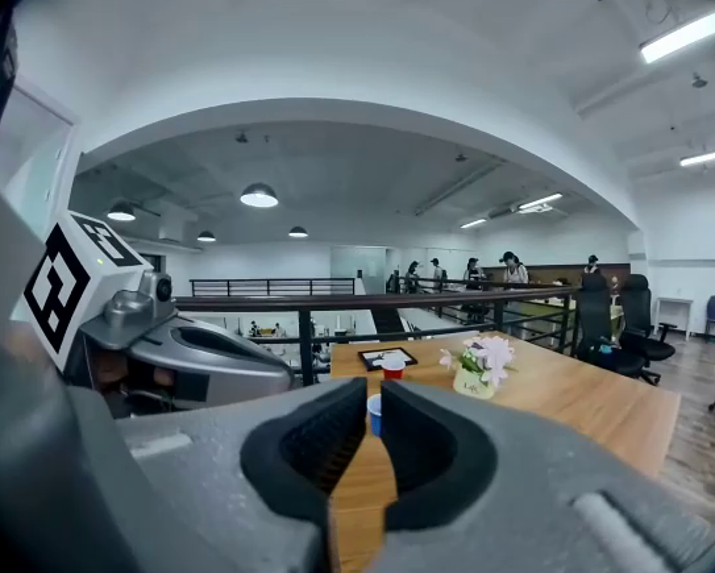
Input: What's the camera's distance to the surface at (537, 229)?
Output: 4.22m
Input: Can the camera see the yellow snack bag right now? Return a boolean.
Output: false
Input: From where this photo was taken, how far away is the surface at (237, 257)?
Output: 5.44m
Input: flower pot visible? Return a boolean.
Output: true
